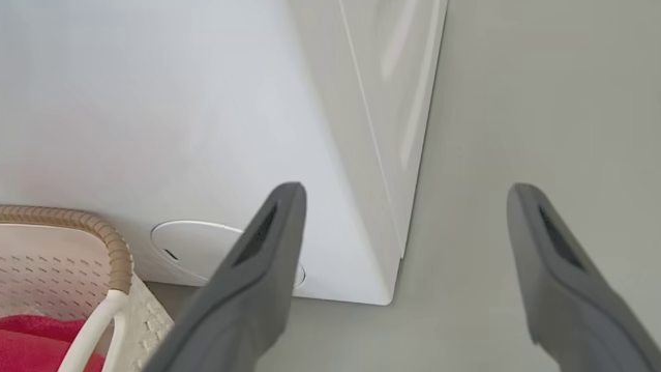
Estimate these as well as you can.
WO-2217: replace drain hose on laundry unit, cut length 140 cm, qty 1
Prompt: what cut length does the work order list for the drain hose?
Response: 140 cm

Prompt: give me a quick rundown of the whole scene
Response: The lower corner of a white appliance, likely a washing machine, stands on a plain grey floor. A pale woven-look basket with a tan rim sits at the lower left with red fabric in it. Two grey gripper fingers reach in from the bottom edge, spread apart with nothing between them.

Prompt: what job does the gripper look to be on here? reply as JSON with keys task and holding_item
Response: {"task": "probably handling laundry", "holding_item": false}

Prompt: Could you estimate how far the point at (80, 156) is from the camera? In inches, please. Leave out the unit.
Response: 12.1

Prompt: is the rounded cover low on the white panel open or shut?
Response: shut

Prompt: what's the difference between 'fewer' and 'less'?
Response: 'Fewer' normally goes with things you can count, while 'less' goes with amounts you can't count individually.

